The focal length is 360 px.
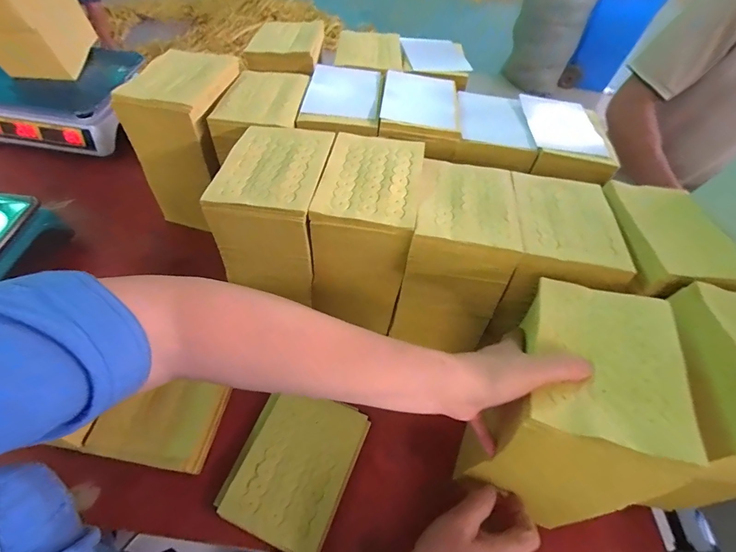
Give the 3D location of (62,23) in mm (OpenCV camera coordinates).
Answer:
(-636, -524, 757)

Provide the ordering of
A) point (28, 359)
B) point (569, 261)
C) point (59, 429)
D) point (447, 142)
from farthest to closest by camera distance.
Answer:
1. point (447, 142)
2. point (569, 261)
3. point (59, 429)
4. point (28, 359)

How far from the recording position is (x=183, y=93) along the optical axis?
0.505 metres

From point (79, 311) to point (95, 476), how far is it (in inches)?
13.04

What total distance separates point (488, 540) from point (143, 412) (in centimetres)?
39.7

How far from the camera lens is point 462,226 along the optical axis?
40.8 cm

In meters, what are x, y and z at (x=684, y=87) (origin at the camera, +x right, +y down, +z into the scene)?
(0.648, -0.387, 0.746)

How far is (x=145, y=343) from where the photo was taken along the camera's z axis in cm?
22.5

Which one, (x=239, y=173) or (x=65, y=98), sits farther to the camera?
(x=65, y=98)

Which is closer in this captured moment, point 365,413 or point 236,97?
point 365,413

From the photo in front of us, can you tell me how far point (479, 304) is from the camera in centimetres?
45.2

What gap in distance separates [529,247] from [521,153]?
0.196m

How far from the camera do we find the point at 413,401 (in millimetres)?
288

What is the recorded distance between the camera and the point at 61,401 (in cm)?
19.0

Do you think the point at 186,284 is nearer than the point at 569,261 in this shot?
Yes

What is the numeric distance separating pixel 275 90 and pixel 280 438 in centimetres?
49.0

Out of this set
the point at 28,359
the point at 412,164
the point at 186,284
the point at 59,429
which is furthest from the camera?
the point at 412,164

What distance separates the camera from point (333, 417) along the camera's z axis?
1.535 feet

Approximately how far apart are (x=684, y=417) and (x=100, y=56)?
1.016 meters

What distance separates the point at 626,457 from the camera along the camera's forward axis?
0.897 feet

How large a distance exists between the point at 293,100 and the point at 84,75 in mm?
478

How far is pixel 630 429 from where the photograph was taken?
280 mm

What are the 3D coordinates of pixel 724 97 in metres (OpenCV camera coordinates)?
(0.730, -0.365, 0.746)
